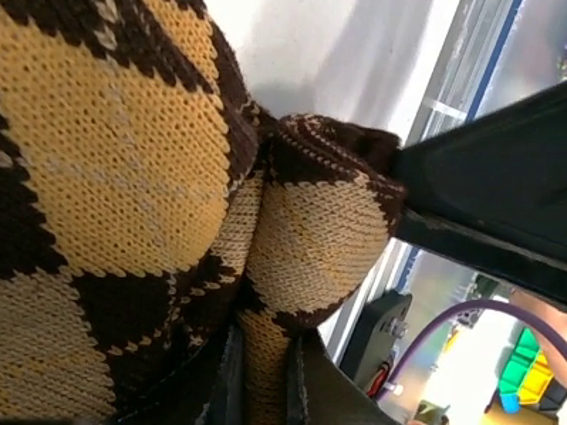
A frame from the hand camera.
Input: In this image, is point [547, 132] over 30cm away from the camera?
Output: No.
Input: Could you estimate how far point [294, 277] is from the camera in centimeters?
Output: Looks like 11.2cm.
Input: From the camera's point of view, is point [147, 286] more than 4cm away?
Output: Yes.
